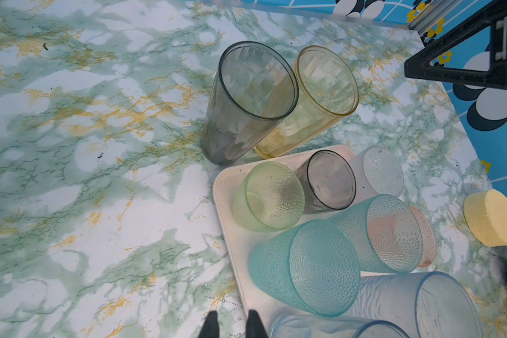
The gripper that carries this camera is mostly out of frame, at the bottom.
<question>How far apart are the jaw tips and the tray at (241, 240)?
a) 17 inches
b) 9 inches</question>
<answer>b) 9 inches</answer>
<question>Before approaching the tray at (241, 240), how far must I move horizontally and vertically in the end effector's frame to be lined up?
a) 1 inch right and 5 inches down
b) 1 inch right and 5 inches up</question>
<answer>a) 1 inch right and 5 inches down</answer>
